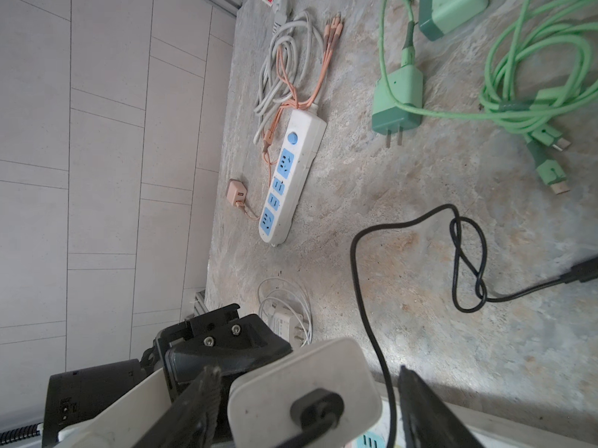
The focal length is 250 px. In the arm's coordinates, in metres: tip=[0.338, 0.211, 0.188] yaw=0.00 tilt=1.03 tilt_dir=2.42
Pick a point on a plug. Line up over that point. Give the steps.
Plug: at (443, 14)
Where the gripper would land: (303, 385)
Error right in the picture: about 0.011 m
Error up in the picture: about 0.235 m
Picture right, in the arm's axes = (cos(yaw), sin(yaw)) = (cos(0.00), sin(0.00)) = (1.000, 0.000)
Picture up, in the arm's axes = (-sin(yaw), cos(yaw)) = (0.000, 1.000)
Move = error right * picture right + error up * picture up = 0.011 * (1.000, 0.000) + 0.235 * (0.000, 1.000) = (0.011, 0.235) m
Goal = tip + move = (0.338, 0.211) + (0.011, 0.235) = (0.349, 0.446) m
Distance to move = sqrt(0.011^2 + 0.235^2) = 0.235 m
Lined up already (within 0.02 m)? 0.235 >= 0.02, so no
